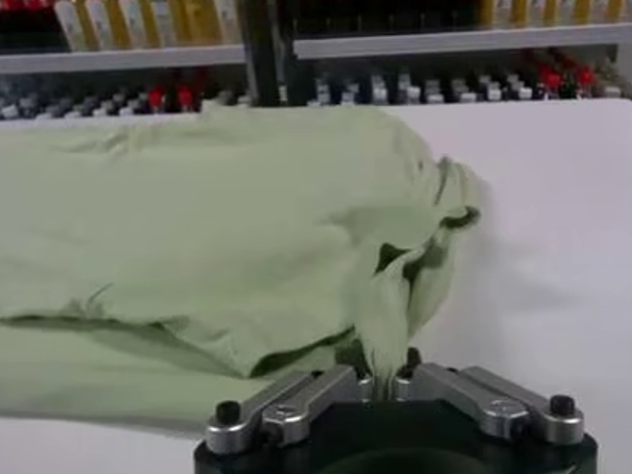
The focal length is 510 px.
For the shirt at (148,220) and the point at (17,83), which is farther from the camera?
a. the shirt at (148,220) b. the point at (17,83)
b. the point at (17,83)
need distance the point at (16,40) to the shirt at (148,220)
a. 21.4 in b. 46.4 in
b. 46.4 in
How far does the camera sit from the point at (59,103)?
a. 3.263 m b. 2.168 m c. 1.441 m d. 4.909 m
c. 1.441 m
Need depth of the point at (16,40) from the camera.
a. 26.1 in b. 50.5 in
b. 50.5 in
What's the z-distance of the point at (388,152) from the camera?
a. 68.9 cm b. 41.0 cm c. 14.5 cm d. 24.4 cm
b. 41.0 cm
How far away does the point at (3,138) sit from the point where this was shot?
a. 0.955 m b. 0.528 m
b. 0.528 m
